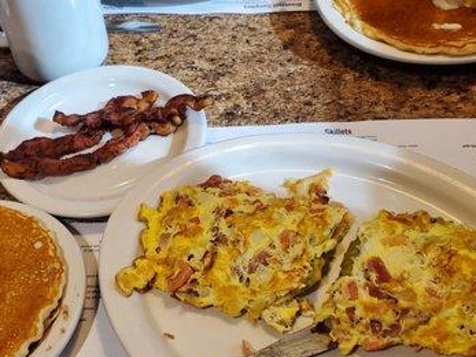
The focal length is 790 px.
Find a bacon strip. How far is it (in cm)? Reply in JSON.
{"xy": [92, 132], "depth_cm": 62.3}
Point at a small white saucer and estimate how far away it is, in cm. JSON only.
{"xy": [106, 176], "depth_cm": 59.6}
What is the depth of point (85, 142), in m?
0.610
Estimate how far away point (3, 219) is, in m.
0.541
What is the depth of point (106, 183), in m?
0.591
